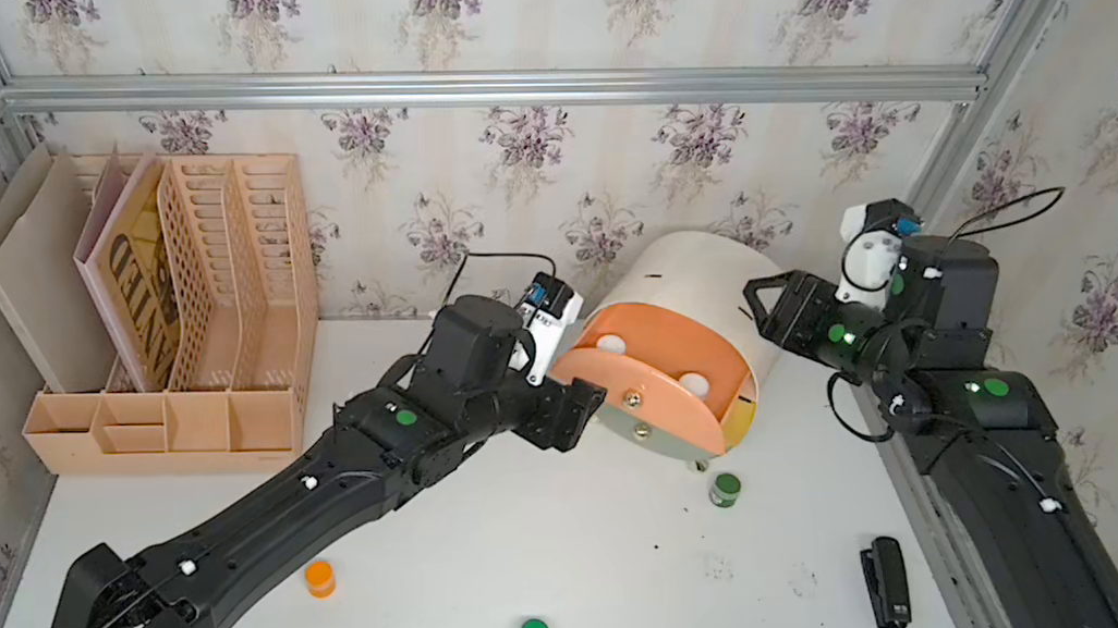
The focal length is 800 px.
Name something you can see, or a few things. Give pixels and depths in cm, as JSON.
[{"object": "yellow middle drawer", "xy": [742, 416], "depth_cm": 91.7}, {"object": "green paint can near cabinet", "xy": [722, 494], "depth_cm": 100.1}, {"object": "beige desk file organizer", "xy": [211, 300], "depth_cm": 121.7}]
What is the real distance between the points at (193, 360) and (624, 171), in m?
0.66
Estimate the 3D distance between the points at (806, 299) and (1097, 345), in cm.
43.0
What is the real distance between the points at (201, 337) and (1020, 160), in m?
1.09
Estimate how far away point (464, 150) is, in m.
1.07
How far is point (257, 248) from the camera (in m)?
1.15
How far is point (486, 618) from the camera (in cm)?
91.4
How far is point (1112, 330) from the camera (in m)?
0.83
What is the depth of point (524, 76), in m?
0.99
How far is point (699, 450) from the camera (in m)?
0.87
